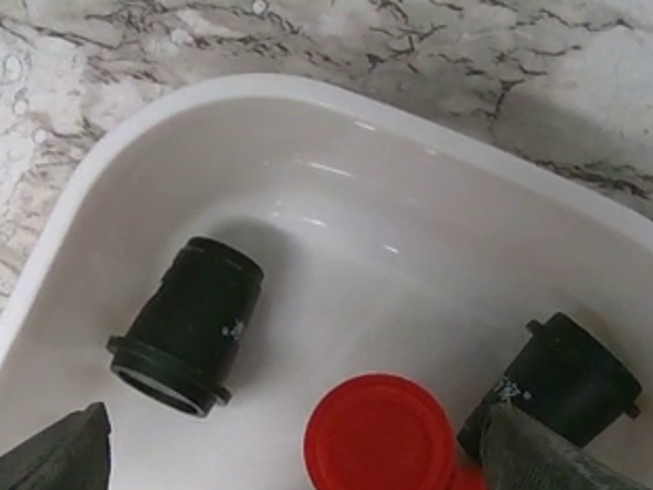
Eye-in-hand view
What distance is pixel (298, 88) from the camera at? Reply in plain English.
It's about 18.9 centimetres away.
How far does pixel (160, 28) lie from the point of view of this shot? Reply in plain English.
Maybe 26.5 centimetres.
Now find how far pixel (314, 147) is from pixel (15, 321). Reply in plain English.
Best guess: 8.6 centimetres.
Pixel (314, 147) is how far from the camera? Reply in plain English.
21.7 centimetres or so.
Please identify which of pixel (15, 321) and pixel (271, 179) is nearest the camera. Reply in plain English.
Pixel (15, 321) sits closer.
